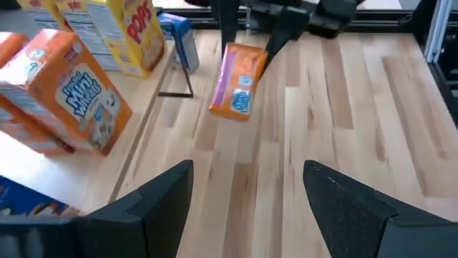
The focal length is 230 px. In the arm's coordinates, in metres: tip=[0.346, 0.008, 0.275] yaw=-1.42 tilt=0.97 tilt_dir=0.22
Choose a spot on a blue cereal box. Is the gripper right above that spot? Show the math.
Blue cereal box: at (23, 201)
Where the gripper would land: (256, 255)
Offset right in the image ≈ -0.187 m
Offset up in the image ≈ 0.013 m
Image right, in the arm's axes = (cos(yaw), sin(yaw)) = (cos(-1.42), sin(-1.42)) = (0.150, -0.989)
Image up, in the arm's axes = (-sin(yaw), cos(yaw)) = (0.989, 0.150)
Move = offset right × image right + offset up × image up = -0.187 × (0.150, -0.989) + 0.013 × (0.989, 0.150) = (-0.015, 0.187) m
Goal = tip + move = (0.346, 0.008) + (-0.015, 0.187) = (0.331, 0.195) m
Distance to move = √((-0.015)² + 0.187²) = 0.188 m
Lined up (within 0.02 m)? 0.188 ≥ 0.02, so no
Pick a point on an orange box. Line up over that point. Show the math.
Orange box: at (244, 59)
Where the gripper would land: (256, 255)
Offset right in the image ≈ -0.001 m
Offset up in the image ≈ 0.139 m
Image right, in the arm's axes = (cos(yaw), sin(yaw)) = (cos(-1.42), sin(-1.42)) = (0.150, -0.989)
Image up, in the arm's axes = (-sin(yaw), cos(yaw)) = (0.989, 0.150)
Move = offset right × image right + offset up × image up = -0.001 × (0.150, -0.989) + 0.139 × (0.989, 0.150) = (0.137, 0.022) m
Goal = tip + move = (0.346, 0.008) + (0.137, 0.022) = (0.483, 0.030) m
Distance to move = √(0.137² + 0.022²) = 0.139 m
Lined up before moving (within 0.02 m)? 0.139 ≥ 0.02, so no
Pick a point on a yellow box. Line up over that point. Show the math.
Yellow box: at (54, 20)
Where the gripper would land: (256, 255)
Offset right in the image ≈ -0.243 m
Offset up in the image ≈ 0.239 m
Image right, in the arm's axes = (cos(yaw), sin(yaw)) = (cos(-1.42), sin(-1.42)) = (0.150, -0.989)
Image up, in the arm's axes = (-sin(yaw), cos(yaw)) = (0.989, 0.150)
Move = offset right × image right + offset up × image up = -0.243 × (0.150, -0.989) + 0.239 × (0.989, 0.150) = (0.200, 0.276) m
Goal = tip + move = (0.346, 0.008) + (0.200, 0.276) = (0.546, 0.284) m
Distance to move = √(0.200² + 0.276²) = 0.341 m
Lined up before moving (within 0.02 m)? 0.341 ≥ 0.02, so no
